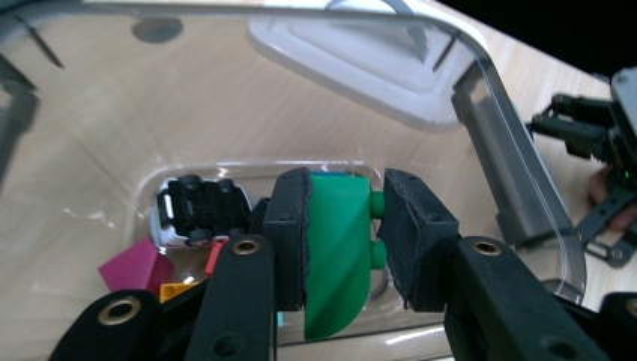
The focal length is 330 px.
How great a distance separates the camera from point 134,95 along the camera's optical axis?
288 millimetres

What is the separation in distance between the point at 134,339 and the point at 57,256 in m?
0.226

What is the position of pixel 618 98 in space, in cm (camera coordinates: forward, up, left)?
(19.2, 4.8, -18.0)

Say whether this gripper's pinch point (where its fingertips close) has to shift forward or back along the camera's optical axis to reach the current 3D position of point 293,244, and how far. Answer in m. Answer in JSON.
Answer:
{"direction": "back", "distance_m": 0.036}

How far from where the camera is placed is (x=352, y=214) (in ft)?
0.317

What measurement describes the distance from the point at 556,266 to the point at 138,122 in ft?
0.981

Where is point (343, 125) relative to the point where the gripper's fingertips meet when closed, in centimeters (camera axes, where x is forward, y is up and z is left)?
(18.9, 5.7, -1.4)

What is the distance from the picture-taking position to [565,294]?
111mm

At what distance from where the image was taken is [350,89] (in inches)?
12.29

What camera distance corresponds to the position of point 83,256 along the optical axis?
0.222 m

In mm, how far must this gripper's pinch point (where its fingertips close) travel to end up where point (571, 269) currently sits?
91

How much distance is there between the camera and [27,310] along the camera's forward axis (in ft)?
0.669

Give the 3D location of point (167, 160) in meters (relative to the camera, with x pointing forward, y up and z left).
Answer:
(0.263, 0.016, 0.121)

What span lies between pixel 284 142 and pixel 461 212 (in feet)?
0.535

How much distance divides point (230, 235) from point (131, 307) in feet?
0.492

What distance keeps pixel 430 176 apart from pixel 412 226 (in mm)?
222

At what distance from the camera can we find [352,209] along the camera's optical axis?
9.7 cm

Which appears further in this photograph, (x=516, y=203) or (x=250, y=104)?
(x=250, y=104)

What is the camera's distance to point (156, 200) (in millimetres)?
191

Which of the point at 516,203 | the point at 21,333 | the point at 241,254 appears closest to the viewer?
the point at 241,254

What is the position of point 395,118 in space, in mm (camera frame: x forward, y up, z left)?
(310, 59, -75)

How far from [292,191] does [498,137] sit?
0.412 feet

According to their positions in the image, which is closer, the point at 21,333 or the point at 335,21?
the point at 335,21

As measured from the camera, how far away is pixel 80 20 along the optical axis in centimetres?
15.2

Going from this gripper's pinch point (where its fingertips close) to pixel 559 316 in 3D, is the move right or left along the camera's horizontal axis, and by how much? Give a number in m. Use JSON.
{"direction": "right", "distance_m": 0.029}

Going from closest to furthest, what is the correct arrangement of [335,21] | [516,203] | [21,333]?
[516,203]
[335,21]
[21,333]

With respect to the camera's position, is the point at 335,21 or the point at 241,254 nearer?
the point at 241,254
